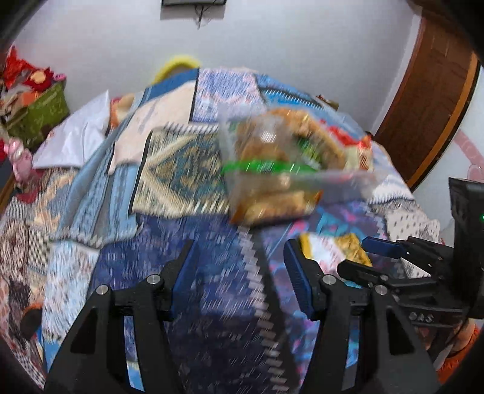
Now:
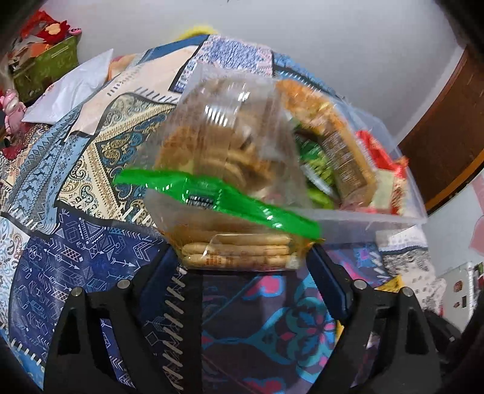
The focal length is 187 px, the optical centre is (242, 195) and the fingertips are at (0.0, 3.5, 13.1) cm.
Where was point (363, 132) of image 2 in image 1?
[333, 127]
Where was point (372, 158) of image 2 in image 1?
[340, 142]
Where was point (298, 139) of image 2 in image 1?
[295, 140]
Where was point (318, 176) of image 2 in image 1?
[311, 158]
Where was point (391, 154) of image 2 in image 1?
[359, 135]
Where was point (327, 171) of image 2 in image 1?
[315, 154]
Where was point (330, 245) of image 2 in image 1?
[329, 202]
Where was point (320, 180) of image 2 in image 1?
[312, 160]
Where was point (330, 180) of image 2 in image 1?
[318, 159]
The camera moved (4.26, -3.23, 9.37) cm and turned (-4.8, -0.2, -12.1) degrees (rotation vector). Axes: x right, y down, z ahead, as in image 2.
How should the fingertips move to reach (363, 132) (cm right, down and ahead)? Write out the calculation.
In image 1: (333, 127)
Lens distortion: too large to triangulate
Depth by eye: about 14.4 cm
Right of the camera: about 11.6 cm
Down from the camera: about -6.0 cm
From the fingertips = (right, down, depth) - fingertips = (11.6, -6.0, 14.4) - (0.0, 3.5, 13.1) = (11.6, -9.5, 1.3) cm
Between the fingers? no
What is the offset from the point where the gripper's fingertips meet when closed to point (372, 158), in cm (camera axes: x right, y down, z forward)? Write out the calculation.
In image 1: (340, 142)
Lens distortion: too large to triangulate
Depth by eye: about 13.7 cm
Right of the camera: about 11.7 cm
Down from the camera: about -3.3 cm
From the fingertips = (right, down, depth) - fingertips = (11.7, -3.3, 13.7) - (0.0, 3.5, 13.1) = (11.7, -6.8, 0.6) cm
Between the fingers? no
